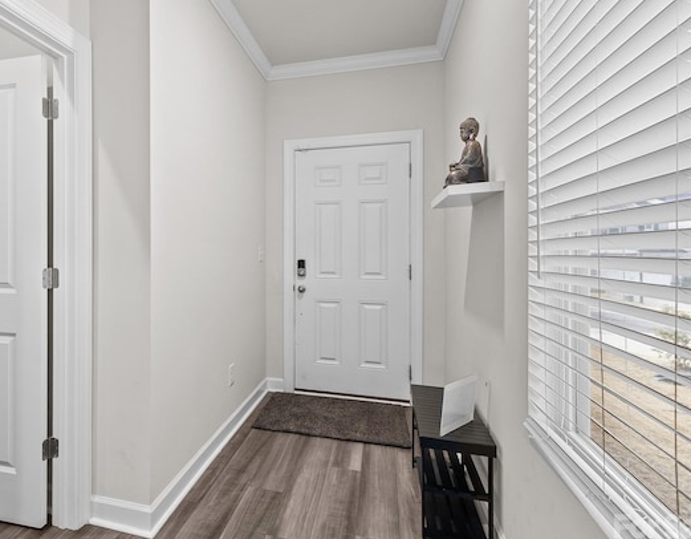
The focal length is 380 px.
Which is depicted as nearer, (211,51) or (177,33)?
(177,33)

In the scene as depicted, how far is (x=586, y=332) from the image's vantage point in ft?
3.30

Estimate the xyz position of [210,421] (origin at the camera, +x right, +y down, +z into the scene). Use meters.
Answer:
(-0.76, 0.84, 2.09)

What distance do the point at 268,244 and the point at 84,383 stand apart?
173 cm

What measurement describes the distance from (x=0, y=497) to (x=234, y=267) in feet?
4.96

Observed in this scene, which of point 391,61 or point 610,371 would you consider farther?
point 391,61

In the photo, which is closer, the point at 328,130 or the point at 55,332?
the point at 55,332

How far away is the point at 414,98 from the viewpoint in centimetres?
287

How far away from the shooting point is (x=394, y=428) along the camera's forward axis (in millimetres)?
2539

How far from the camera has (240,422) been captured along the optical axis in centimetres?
251

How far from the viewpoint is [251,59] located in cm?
268

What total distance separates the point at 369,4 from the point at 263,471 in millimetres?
2751

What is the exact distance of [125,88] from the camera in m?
1.52

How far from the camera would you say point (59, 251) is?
1.51m

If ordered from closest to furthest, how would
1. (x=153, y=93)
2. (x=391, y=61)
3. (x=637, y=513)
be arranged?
1. (x=637, y=513)
2. (x=153, y=93)
3. (x=391, y=61)

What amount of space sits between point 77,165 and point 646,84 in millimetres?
1843

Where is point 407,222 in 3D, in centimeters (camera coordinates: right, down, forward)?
(47, -36, 291)

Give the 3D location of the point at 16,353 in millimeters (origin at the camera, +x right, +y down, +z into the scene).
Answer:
(-1384, 353, 1523)

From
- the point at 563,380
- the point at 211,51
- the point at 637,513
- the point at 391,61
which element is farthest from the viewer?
the point at 391,61

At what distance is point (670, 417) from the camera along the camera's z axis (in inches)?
41.3

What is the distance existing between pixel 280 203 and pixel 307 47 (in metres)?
1.16

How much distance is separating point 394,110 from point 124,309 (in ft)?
7.64

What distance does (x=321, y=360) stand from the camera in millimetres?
3047
